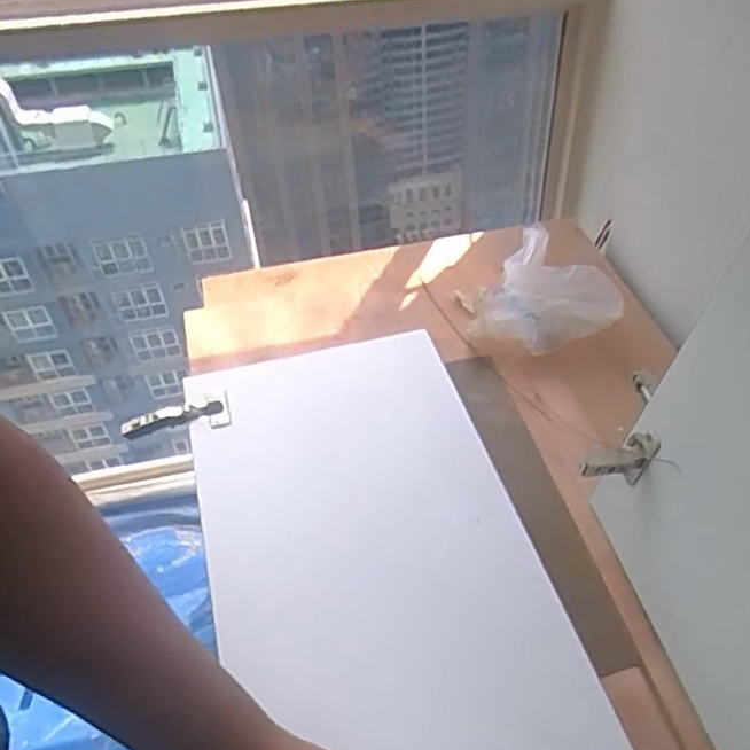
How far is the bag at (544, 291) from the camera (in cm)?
91.7
